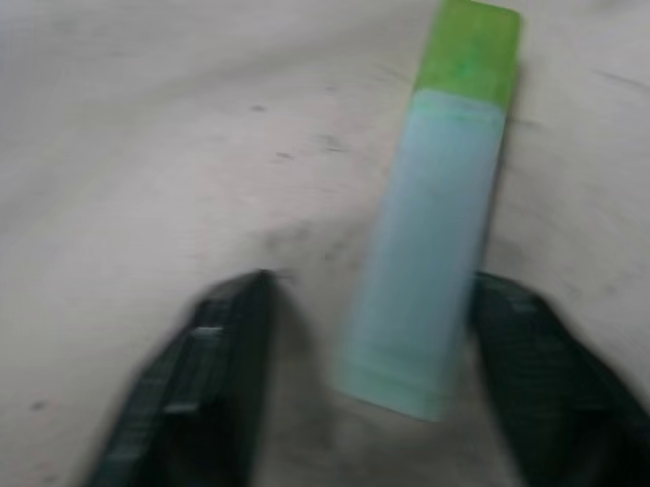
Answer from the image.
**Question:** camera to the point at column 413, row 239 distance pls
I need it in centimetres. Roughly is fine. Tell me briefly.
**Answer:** In camera coordinates, the point at column 413, row 239 has a depth of 9 centimetres.

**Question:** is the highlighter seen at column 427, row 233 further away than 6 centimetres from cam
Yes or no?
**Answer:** yes

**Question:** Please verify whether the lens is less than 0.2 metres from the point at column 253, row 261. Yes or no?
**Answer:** yes

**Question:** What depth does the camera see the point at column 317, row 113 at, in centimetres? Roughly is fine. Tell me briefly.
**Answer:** The point at column 317, row 113 sits 12 centimetres from the camera.

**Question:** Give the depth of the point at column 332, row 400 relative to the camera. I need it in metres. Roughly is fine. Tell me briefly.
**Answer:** The camera is separated from the point at column 332, row 400 by 0.09 metres.

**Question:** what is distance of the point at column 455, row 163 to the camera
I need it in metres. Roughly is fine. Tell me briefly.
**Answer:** Measured from the camera, the point at column 455, row 163 is 0.10 metres away.

